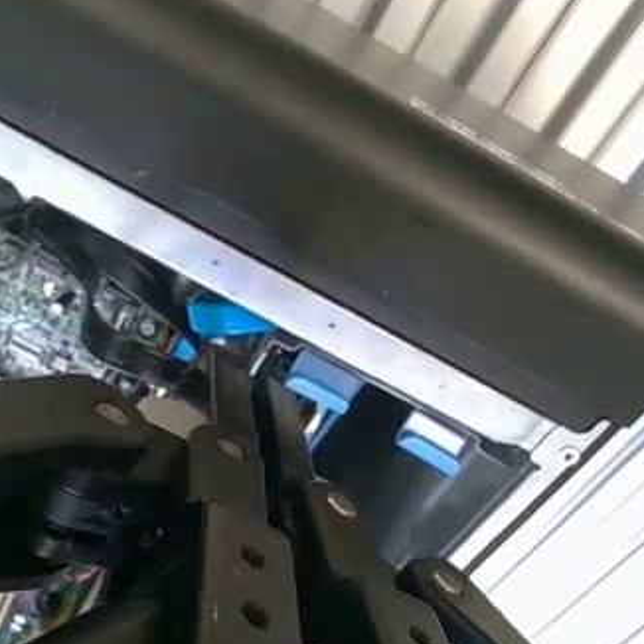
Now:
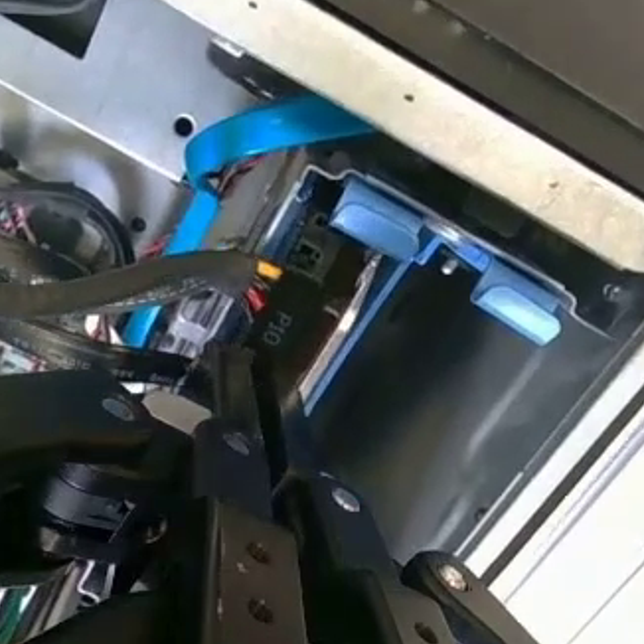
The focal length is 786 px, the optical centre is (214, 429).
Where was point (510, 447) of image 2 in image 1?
[441, 524]
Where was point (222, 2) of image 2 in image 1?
[189, 255]
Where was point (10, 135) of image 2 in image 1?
hidden
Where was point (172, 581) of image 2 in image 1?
on the gripper
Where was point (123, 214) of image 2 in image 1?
hidden
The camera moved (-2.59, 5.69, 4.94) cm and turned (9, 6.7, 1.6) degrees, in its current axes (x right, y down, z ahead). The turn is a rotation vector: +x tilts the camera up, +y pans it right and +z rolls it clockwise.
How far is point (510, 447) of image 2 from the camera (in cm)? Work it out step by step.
Same point in image 1: (441, 524)
Lens distortion: small
Without the rotation = (441, 524) rotated by (-9, -6.7, -1.6) degrees = (354, 643)
Parallax in y = 643 - 447 = 196 px
Pixels from centre = 643 - 429 = 214 px
Depth = (focal length * move down - pixels from centre * move ahead) / parallax = (786 * 5.69 - 214 * 4.94) / 196 = (4472.34 - 1057.16) / 196 = 3415.18 / 196 = 17.4 cm
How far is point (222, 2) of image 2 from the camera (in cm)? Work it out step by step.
Same point in image 1: (189, 255)
Lens distortion: small
Without the rotation = (189, 255) rotated by (-9, -6.7, -1.6) degrees = (95, 382)
Parallax in y = 382 - 2 = 380 px
Pixels from centre = 382 - 429 = -47 px
Depth = (focal length * move down - pixels from centre * move ahead) / parallax = (786 * 5.69 - (-47) * 4.94) / 380 = (4472.34 - (-232.18)) / 380 = 4704.52 / 380 = 12.4 cm
